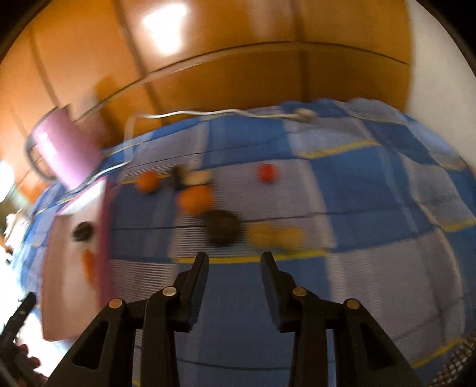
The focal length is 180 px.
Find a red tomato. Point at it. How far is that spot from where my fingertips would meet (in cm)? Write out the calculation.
Where the fingertips would meet: at (235, 258), depth: about 12.9 cm
Red tomato: at (268, 174), depth: about 23.1 cm
Forward = object depth - fingertip depth = 23.1 - 12.9 = 10.2 cm
Right of the fingertips: about 4.3 cm
Down from the fingertips: about -8.0 cm
Total distance = sqrt(forward^2 + right^2 + down^2) = sqrt(10.2^2 + 4.3^2 + (-8.0)^2) = 13.7 cm
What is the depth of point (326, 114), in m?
0.33
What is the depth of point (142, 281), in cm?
18.5
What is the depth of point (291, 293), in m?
0.07
